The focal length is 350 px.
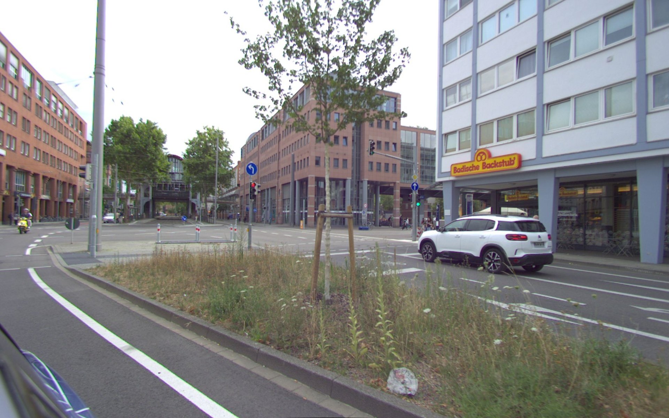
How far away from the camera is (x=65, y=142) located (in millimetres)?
66974

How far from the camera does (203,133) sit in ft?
213

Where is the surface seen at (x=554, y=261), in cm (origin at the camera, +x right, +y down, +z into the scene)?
(560, 131, 865)

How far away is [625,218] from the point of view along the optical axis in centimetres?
1753

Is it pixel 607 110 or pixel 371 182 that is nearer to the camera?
pixel 607 110

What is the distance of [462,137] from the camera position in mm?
20647

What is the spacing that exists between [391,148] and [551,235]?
4497 centimetres

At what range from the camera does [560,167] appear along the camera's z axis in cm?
1550

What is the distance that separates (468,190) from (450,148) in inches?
165

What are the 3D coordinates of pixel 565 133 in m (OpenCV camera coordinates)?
(10.16, -3.10, 14.94)

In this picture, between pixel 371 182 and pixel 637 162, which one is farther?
pixel 371 182

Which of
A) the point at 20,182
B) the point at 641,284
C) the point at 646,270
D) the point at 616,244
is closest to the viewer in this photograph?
the point at 641,284

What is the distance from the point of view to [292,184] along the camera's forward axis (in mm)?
48721

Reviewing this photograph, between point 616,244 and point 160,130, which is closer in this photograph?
point 616,244

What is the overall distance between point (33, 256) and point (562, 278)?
16.0 m

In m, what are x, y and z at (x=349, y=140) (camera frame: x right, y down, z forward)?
(2.89, -9.35, 49.66)

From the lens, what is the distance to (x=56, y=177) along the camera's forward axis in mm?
61855

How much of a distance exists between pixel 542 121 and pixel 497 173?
10.4 ft

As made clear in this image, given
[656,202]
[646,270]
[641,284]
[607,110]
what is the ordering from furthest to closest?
1. [607,110]
2. [656,202]
3. [646,270]
4. [641,284]

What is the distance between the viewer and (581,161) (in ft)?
47.0

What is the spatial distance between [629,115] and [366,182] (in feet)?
125

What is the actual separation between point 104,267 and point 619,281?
12621 mm

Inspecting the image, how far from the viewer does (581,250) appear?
914 cm
